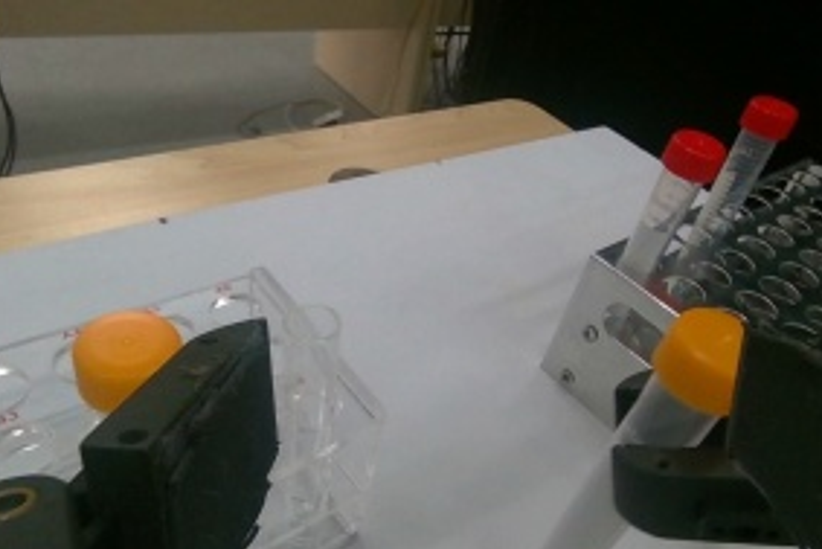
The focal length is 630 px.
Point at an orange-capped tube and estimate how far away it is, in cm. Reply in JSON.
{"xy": [129, 341], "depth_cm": 12.7}
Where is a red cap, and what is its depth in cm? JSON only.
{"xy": [692, 158], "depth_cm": 23.2}
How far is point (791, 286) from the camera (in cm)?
28.9
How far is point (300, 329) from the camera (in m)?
0.208
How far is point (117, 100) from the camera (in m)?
1.816
